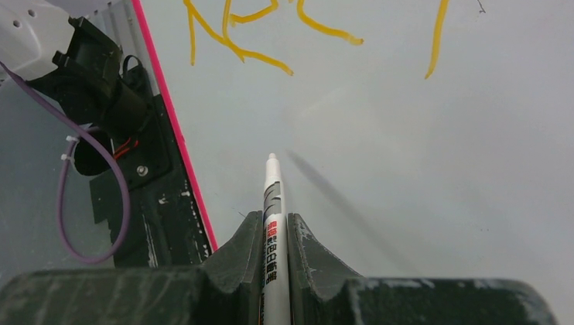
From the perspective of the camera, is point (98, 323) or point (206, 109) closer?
point (98, 323)

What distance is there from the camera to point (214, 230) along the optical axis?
0.294m

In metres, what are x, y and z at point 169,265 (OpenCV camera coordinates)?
(-0.130, 0.112, 0.365)

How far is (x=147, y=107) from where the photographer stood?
45.2cm

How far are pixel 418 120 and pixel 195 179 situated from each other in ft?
0.564

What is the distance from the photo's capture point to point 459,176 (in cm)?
20.1

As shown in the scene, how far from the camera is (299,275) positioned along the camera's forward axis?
0.257 ft

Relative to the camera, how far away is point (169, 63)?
0.219m

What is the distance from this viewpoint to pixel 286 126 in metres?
0.218

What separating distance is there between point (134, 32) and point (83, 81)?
257 millimetres

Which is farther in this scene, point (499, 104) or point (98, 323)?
point (499, 104)

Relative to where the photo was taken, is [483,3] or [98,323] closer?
[98,323]

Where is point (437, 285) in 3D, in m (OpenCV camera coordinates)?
(0.015, 0.012, 0.034)

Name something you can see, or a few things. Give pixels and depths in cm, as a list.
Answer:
- marker (274, 197): 14.3 cm

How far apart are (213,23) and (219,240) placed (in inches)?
7.23

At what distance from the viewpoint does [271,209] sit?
0.447ft

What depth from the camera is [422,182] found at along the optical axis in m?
0.210

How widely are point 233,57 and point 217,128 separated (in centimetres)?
5.4
